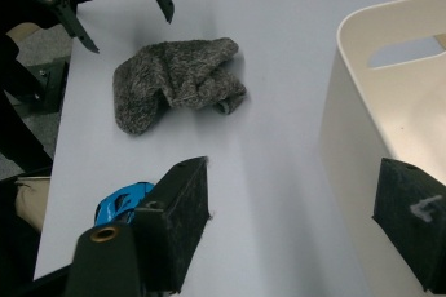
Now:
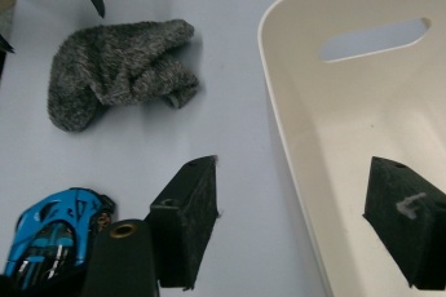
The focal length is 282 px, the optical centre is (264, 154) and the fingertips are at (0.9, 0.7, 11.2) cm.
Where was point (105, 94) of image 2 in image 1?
[175, 98]
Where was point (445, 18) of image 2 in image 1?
out of view
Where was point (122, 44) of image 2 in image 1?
[186, 57]
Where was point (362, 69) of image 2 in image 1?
[399, 75]
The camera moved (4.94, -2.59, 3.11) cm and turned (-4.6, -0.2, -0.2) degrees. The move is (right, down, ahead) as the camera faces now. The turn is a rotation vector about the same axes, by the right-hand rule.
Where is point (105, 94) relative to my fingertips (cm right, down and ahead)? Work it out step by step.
In image 1: (175, 98)
Lens distortion: small
Without the rotation = (175, 98) rotated by (4.6, 0.2, 0.2) degrees = (175, 74)
Parallax in x = 175 - 105 = 70 px
Pixels from centre = 175 - 264 = -89 px
Depth = (focal length * move right - pixels from centre * move ahead) / parallax = (282 * 4.94 - (-89) * 3.11) / 70 = (1393.08 - (-276.79)) / 70 = 1669.87 / 70 = 23.9 cm
Right of the camera = (x - centre x) * depth / focal length = (105 - 264) * 23.9 / 282 = -13.5 cm
Down from the camera = (y - centre y) * depth / focal length = (94 - 154) * 23.9 / 282 = -5.1 cm
From the fingertips = (right, down, depth) - fingertips = (-13.5, -5.1, 23.9) - (0.9, 0.7, 11.2) = (-14.4, -5.8, 12.7) cm
Would the fingertips close on that exact spot? no
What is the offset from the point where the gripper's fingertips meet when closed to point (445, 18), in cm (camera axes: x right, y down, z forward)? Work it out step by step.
In image 1: out of view, so can't triangulate
Depth by eye ~ 20.4 cm
Right of the camera ~ 13.2 cm
Down from the camera ~ -10.0 cm
From the fingertips = (right, down, depth) - fingertips = (13.2, -10.0, 20.4) - (0.9, 0.7, 11.2) = (12.3, -10.7, 9.2) cm
Would the fingertips close on that exact spot? no
